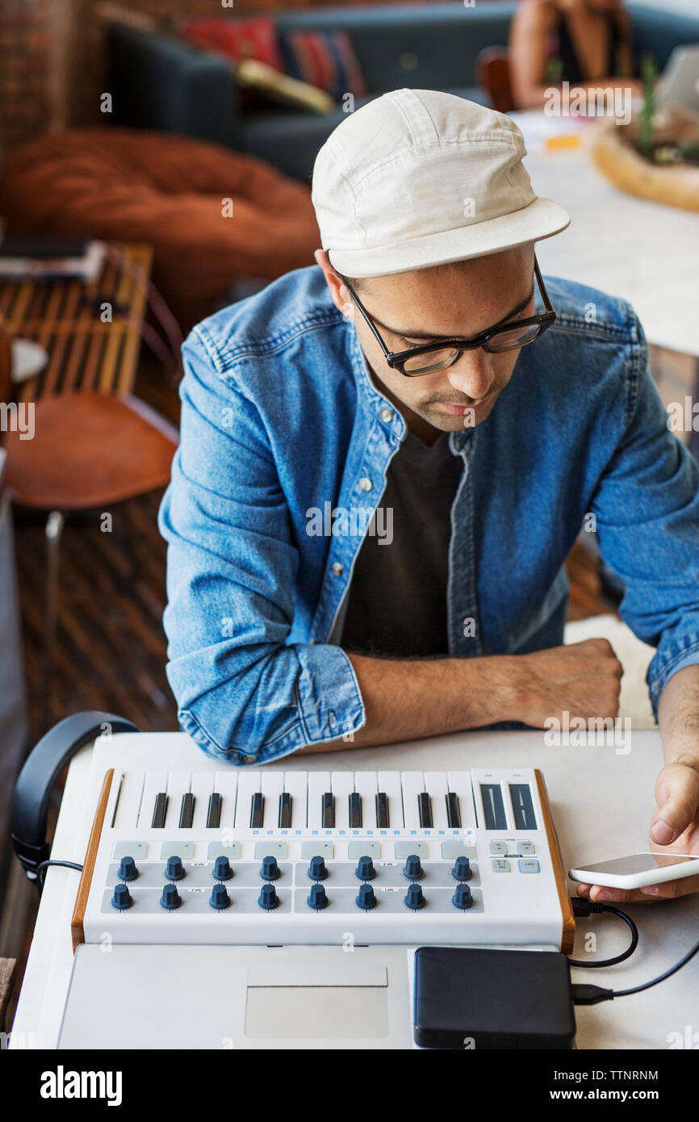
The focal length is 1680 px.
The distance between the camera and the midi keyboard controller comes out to 4.0 feet.
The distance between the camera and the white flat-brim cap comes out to 4.1 feet.
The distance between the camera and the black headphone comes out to 4.4 feet.
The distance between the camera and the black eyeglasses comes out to 4.2 feet.
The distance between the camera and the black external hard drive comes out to 3.8 feet.
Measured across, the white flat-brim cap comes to 0.6 feet.
